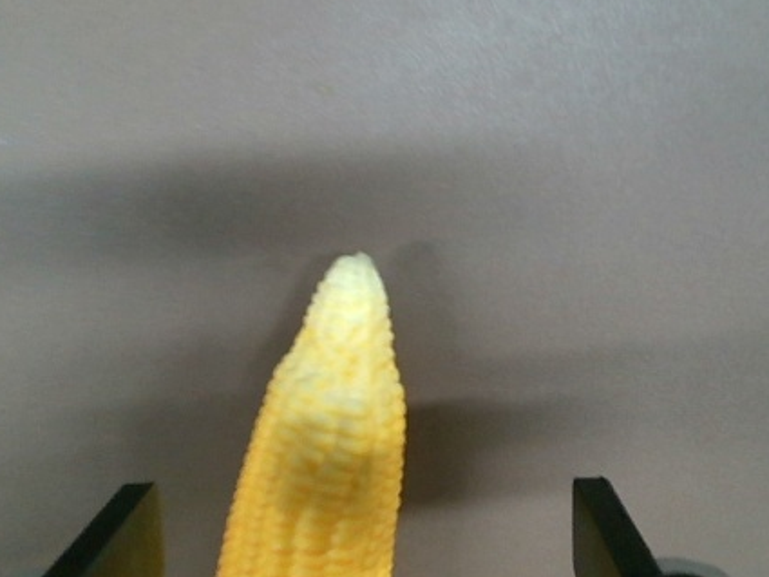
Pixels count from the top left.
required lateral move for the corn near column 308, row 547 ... left
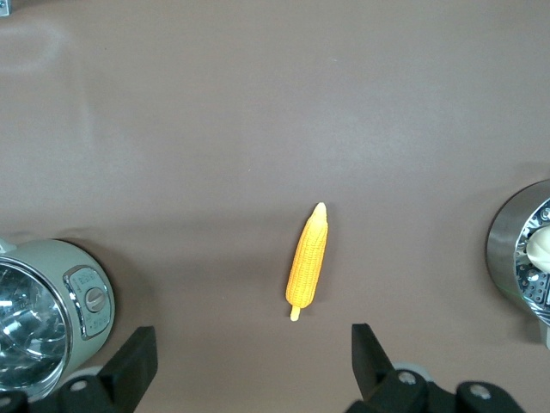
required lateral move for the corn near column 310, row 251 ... right
